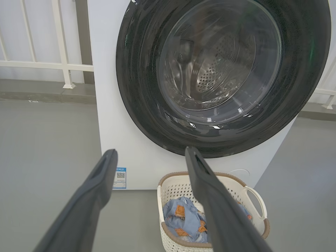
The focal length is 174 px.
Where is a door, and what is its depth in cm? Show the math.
Location: (142, 105)
Edge pixels: (117, 79), (319, 79)
Size in pixels = 319 - 117 = 202 px
Physical size ≈ 46.6 cm
Distance = focal length × physical size / size in pixels = 174 × 46.6 / 202 = 40.1 cm
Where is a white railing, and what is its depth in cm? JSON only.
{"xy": [62, 45], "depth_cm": 105.2}
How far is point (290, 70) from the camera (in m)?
0.400
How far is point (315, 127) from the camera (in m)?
1.261
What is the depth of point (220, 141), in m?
0.476
